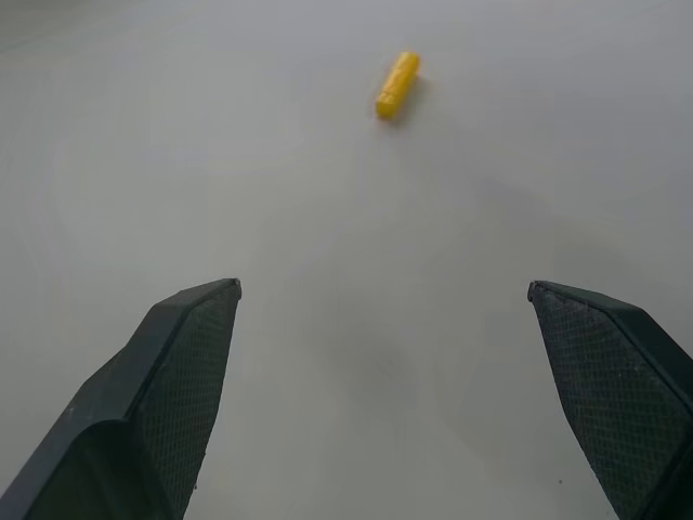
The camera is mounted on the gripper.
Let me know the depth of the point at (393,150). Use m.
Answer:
0.197 m
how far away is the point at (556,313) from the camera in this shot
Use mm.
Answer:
92 mm
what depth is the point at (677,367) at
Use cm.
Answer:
6.2 cm
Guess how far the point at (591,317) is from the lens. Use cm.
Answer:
7.8 cm
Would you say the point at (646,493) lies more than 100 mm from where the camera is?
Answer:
no
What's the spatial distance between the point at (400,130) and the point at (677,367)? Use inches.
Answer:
6.4 in
